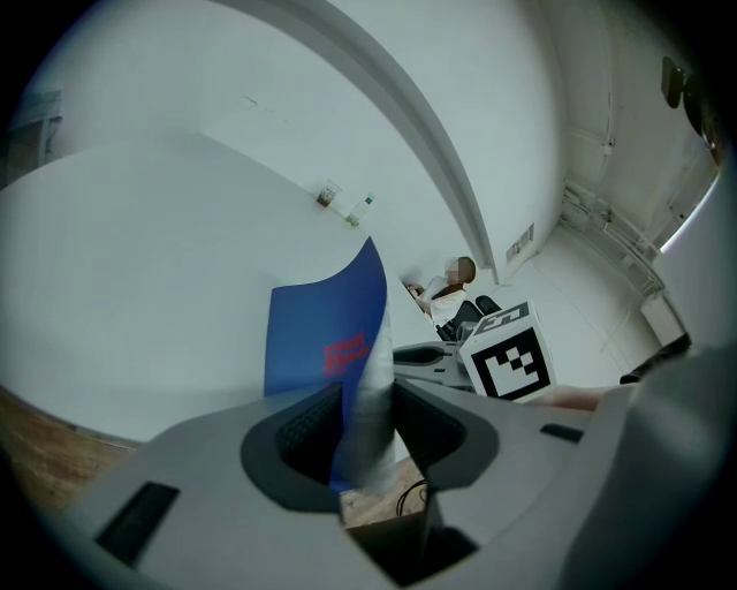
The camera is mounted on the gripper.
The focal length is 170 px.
How distant is the spot at (x=468, y=172) from the spot at (x=489, y=277)? Report lengths in inches. Just the number. 73.3
Is the spot at (x=240, y=304) further away from the camera than the spot at (x=504, y=242)? (yes/no) No
Give the depth of the spot at (x=314, y=186) relative to the camera. Report lengths in inches. Just the number. 31.2
Please report the distance between the lens and the spot at (x=468, y=172). Report lengths in inches. Just the number. 34.1
Of the spot at (x=396, y=148) and the spot at (x=489, y=277), which lies nearer to the camera? spot at (x=396, y=148)
